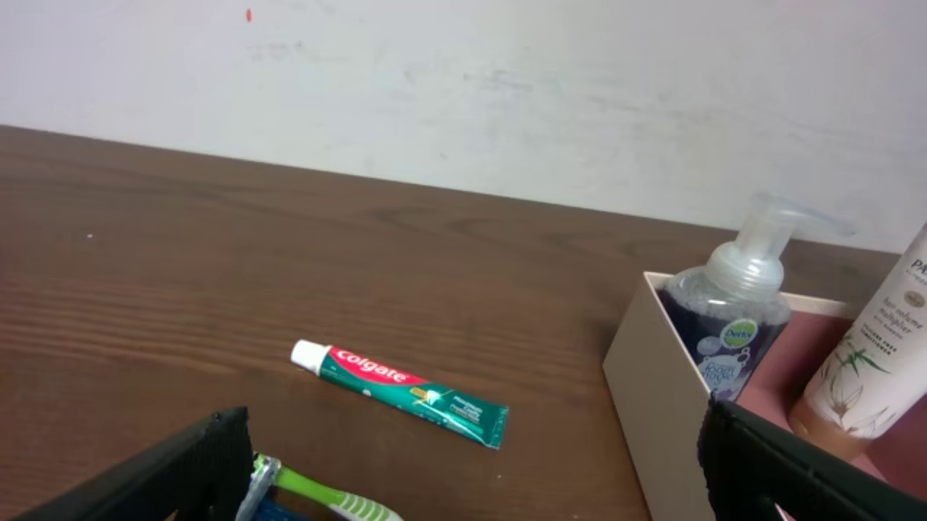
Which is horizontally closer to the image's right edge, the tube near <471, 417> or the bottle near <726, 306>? the bottle
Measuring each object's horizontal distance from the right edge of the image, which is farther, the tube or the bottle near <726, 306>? the tube
